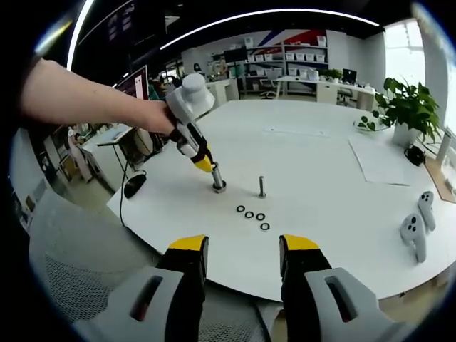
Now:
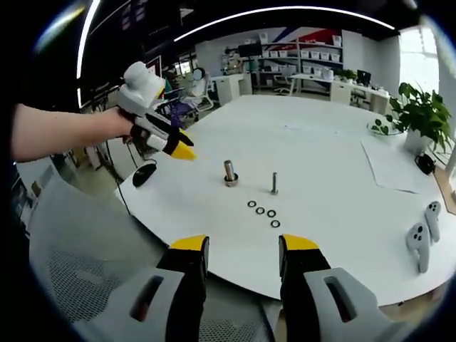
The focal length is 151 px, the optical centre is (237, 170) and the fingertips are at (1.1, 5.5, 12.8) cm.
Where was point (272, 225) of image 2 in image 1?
[262, 228]
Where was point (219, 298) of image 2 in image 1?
[215, 301]
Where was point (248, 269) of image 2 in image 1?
[241, 272]
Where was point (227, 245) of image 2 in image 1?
[221, 249]
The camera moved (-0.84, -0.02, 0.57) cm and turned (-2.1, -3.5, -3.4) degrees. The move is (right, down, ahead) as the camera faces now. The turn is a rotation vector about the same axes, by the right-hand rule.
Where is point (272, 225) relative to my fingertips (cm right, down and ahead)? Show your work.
Same point in image 1: (262, 228)
Lens distortion: small
Without the rotation = (262, 228) rotated by (2.1, 3.5, 3.4) degrees = (268, 224)
Parallax in x = 268 - 272 = -4 px, too small to triangulate
Depth ≈ 27.6 cm
Right of the camera ≈ 6.8 cm
Down from the camera ≈ 10.8 cm
From the fingertips = (right, down, depth) - fingertips = (6.8, 10.8, 27.6) - (1.1, 5.5, 12.8) = (5.7, 5.3, 14.8) cm
Is that point where the fingertips would close? no
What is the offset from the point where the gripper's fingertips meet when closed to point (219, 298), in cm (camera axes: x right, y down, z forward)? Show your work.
Same point in image 1: (215, 301)
Lens distortion: too large to triangulate
Depth ≈ 18.2 cm
Right of the camera ≈ -3.0 cm
Down from the camera ≈ 21.2 cm
From the fingertips = (right, down, depth) - fingertips = (-3.0, 21.2, 18.2) - (1.1, 5.5, 12.8) = (-4.1, 15.7, 5.4) cm
Is that point where the fingertips would close? no
